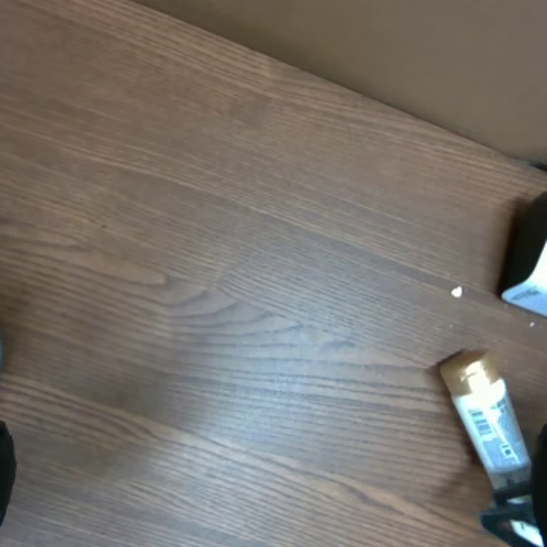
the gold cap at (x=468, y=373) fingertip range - 40 centimetres
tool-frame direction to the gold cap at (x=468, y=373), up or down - down
